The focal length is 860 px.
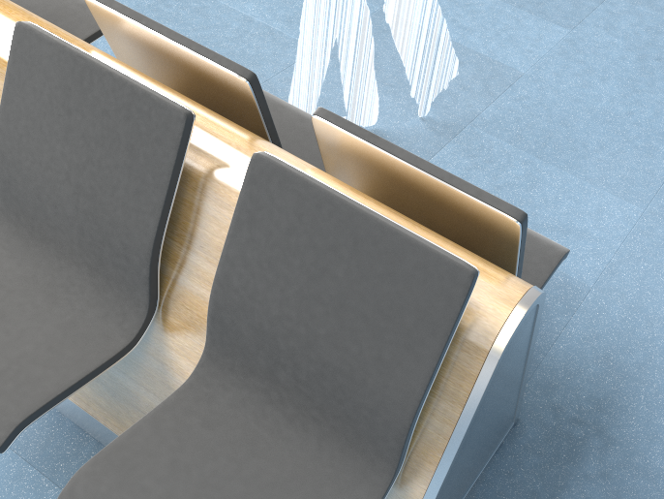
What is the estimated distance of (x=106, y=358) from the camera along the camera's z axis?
1893 mm

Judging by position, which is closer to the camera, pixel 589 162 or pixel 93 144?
pixel 93 144

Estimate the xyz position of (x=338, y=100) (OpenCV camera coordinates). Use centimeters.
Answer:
(2, -58, 331)

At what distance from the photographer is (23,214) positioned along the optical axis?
6.71ft

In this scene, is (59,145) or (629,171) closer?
(59,145)

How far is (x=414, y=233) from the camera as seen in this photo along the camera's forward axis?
1516 millimetres

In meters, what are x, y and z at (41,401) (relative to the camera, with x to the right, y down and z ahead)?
(-0.58, 0.30, 1.78)

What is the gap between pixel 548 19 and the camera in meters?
3.93

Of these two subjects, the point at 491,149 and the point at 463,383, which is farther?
the point at 491,149

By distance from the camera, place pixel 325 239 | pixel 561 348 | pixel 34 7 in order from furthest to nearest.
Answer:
1. pixel 34 7
2. pixel 561 348
3. pixel 325 239

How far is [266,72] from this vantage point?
340 cm

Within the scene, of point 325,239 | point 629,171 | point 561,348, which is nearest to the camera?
point 325,239

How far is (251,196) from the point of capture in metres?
1.65

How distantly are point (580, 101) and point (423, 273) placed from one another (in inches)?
88.6

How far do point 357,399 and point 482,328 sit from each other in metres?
0.28

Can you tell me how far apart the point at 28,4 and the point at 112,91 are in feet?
4.21

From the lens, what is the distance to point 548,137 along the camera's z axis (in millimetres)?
3272

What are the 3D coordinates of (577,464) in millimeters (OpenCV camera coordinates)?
(647, 567, 2245)

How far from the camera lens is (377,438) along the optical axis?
1664 mm

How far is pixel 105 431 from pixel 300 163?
0.88 meters

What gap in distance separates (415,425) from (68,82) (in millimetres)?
1005

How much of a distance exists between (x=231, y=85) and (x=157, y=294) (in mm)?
484

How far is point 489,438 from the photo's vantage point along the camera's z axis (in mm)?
2037
